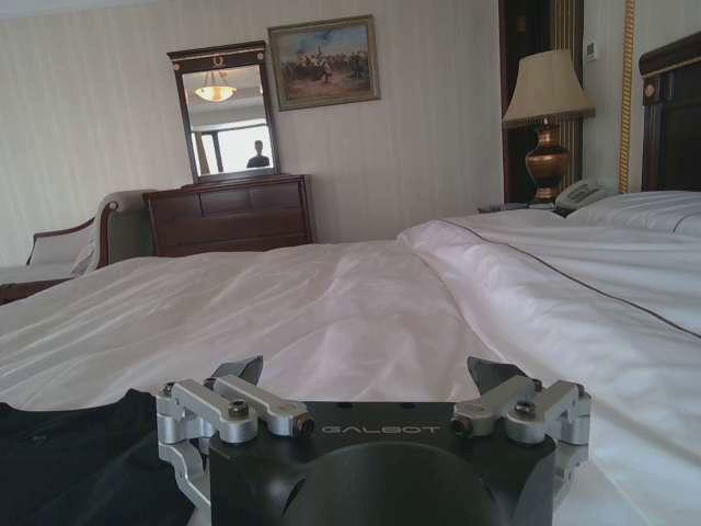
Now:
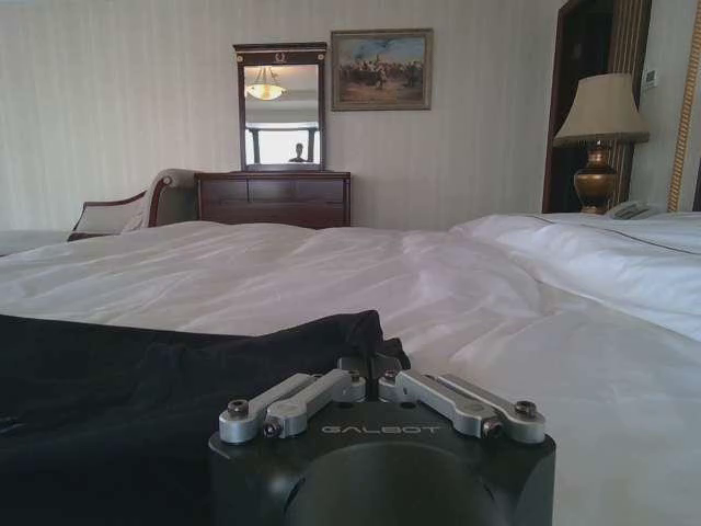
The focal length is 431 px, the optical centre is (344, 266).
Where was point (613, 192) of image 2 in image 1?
[567, 170]
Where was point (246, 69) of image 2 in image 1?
[185, 77]
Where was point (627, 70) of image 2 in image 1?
[567, 44]
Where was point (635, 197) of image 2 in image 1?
[588, 174]
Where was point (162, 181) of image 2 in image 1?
[108, 206]
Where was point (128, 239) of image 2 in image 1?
[40, 301]
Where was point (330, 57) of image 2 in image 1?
[270, 55]
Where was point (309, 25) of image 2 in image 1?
[244, 24]
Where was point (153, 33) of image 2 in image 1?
[81, 48]
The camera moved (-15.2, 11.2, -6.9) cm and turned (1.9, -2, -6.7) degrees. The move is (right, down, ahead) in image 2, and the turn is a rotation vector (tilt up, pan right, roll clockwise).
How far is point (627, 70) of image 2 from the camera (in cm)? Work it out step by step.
Same point in image 1: (567, 44)
Lens distortion: small
Corrected for the turn = (567, 44) rotated by (-1.9, 2, 6.7) degrees = (607, 86)
Disparity in x = 607 − 627 = -20 px
Pixels from centre = 607 − 344 = 263 px
Depth = (focal length × move right − pixels from centre × move ahead) / disparity = (431 × (-15.2) − 263 × (-6.9)) / (-20) = (-6551.2 − (-1814.7)) / (-20) = -4736.5 / (-20) = 236.8 cm
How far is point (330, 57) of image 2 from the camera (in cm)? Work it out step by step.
Same point in image 1: (270, 55)
Lens distortion: small
Corrected for the turn = (270, 55) rotated by (-1.9, 2, 6.7) degrees = (310, 67)
Disparity in x = 310 − 330 = -20 px
Pixels from centre = 310 − 344 = -34 px
Depth = (focal length × move right − pixels from centre × move ahead) / disparity = (431 × (-15.2) − (-34) × (-6.9)) / (-20) = (-6551.2 − 234.6) / (-20) = -6785.8 / (-20) = 339.3 cm
